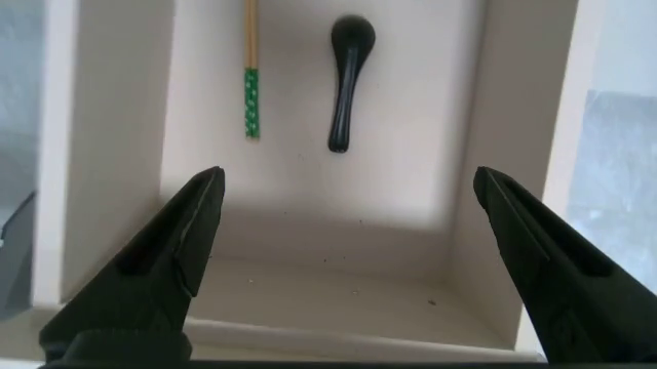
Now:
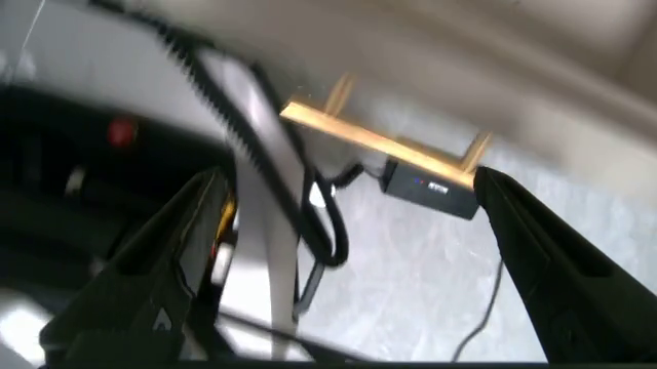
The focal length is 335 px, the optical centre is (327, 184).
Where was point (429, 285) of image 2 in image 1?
out of view
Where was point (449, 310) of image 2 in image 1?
out of view
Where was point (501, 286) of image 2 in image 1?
out of view
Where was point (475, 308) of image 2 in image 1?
out of view
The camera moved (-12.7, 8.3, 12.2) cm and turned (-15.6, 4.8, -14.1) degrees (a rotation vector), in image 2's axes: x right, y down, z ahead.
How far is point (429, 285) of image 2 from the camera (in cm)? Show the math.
Match in image 1: out of view, so can't triangulate
Depth by eye ≈ 81.5 cm
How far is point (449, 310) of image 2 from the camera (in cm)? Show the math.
Match in image 1: out of view, so can't triangulate
Depth by eye ≈ 86.1 cm
